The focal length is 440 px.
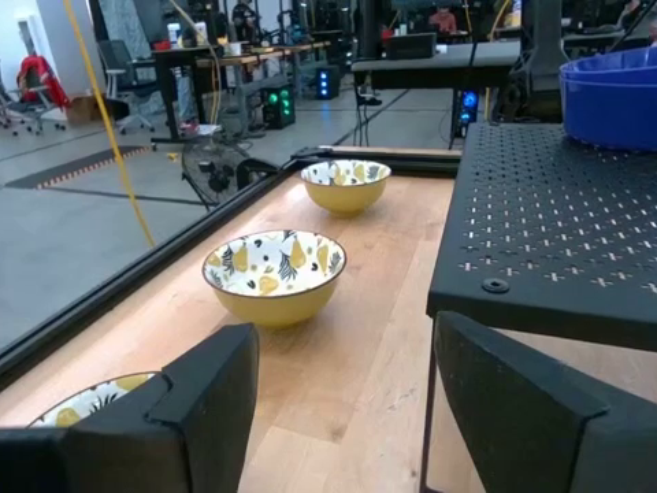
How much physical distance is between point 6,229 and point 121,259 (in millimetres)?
1096

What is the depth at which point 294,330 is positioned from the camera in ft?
1.257

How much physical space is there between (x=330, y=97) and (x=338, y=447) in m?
6.046

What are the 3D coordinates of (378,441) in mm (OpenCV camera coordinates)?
(31, 123, 279)

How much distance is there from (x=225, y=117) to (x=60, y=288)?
2989 mm

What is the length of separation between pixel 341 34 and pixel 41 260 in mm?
4801

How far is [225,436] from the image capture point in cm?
7.6

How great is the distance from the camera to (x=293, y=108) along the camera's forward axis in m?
5.045

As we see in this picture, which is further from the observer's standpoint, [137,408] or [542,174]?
[542,174]

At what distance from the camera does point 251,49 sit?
4556mm

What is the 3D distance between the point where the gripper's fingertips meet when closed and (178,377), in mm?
48

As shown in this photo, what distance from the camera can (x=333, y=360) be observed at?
1.140 feet

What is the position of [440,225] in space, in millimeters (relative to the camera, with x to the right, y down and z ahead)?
(139, -27, 568)

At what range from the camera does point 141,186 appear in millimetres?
3431

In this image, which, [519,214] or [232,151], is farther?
[232,151]

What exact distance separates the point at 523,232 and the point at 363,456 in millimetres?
161

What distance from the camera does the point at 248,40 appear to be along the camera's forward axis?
4.605m

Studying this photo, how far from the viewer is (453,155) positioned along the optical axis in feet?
2.558

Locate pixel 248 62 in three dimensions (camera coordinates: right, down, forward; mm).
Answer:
(-819, -1870, 4456)

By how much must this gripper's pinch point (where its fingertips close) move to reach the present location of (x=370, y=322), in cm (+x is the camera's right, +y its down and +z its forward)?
(3.2, 4.6, 28.1)

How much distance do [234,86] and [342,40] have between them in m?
2.105

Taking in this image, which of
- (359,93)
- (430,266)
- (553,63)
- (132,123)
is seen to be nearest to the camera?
(430,266)

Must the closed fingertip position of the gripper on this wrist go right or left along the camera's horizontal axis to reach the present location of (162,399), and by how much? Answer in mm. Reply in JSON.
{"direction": "left", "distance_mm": 28}

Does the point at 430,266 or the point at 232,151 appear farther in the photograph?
the point at 232,151

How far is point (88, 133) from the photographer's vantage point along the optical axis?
5.223 meters

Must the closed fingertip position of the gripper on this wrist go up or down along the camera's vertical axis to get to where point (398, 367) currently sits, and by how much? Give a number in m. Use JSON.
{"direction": "down", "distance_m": 0.072}

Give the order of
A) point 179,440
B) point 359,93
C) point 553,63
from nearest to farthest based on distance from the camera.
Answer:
point 179,440
point 553,63
point 359,93
